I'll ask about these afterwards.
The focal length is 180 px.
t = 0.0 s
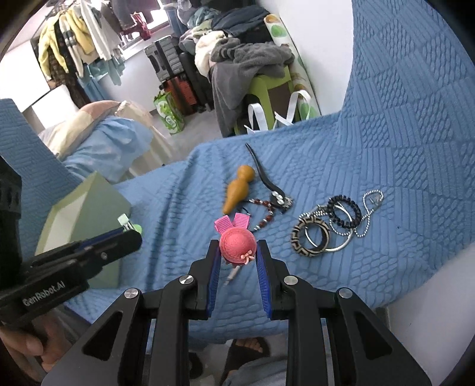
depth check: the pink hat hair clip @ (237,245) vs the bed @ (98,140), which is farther the bed
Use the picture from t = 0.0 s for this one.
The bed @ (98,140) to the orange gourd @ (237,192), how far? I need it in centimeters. about 58.6 centimetres
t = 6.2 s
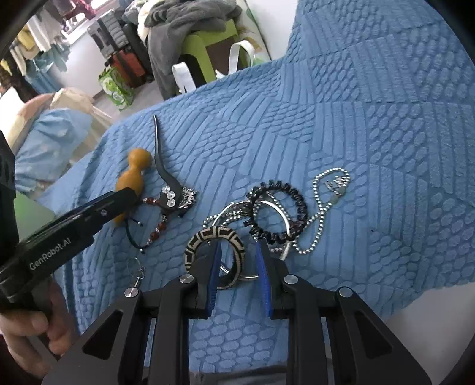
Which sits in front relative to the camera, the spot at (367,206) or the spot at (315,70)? the spot at (367,206)
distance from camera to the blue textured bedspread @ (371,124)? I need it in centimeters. about 12.0 centimetres
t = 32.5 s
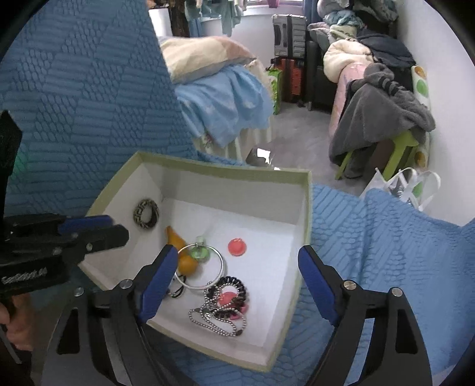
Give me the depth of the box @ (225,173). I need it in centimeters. about 20.0 centimetres
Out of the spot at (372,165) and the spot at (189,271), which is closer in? the spot at (189,271)
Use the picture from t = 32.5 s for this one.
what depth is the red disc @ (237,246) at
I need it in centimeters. about 24.2 centimetres
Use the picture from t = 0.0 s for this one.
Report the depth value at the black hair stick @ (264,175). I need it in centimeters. about 27.0 centimetres
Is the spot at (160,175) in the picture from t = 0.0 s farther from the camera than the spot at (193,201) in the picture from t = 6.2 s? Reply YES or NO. YES
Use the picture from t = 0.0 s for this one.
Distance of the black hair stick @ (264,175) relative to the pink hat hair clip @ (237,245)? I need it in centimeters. about 17.5 centimetres
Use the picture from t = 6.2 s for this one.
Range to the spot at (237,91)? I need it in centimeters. about 22.5 centimetres
